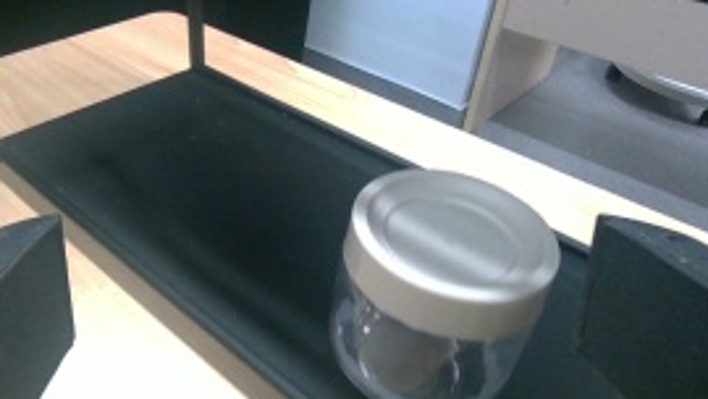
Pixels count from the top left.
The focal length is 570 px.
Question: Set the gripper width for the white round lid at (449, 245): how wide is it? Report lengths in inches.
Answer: About 2.8 in

